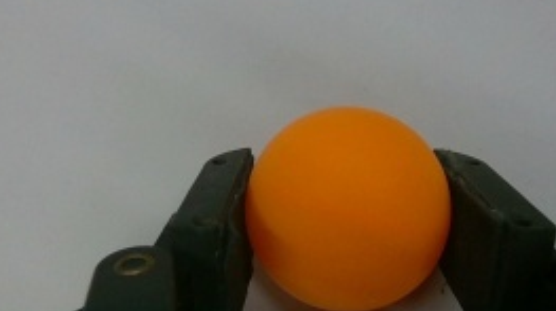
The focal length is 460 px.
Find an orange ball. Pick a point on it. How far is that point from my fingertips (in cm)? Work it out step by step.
Where the fingertips would meet: at (340, 184), depth ≈ 11.2 cm
Orange ball: at (345, 195), depth ≈ 7.3 cm
Ahead = object depth - fingertip depth = 7.3 - 11.2 = -3.9 cm
Right of the fingertips ≈ -0.2 cm
Down from the fingertips ≈ -0.1 cm
Distance = √(ahead² + right² + down²) = √((-3.9)² + (-0.2)² + (-0.1)²) = 3.9 cm
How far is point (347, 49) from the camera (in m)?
0.132
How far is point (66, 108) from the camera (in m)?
0.124
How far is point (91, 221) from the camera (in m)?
0.112
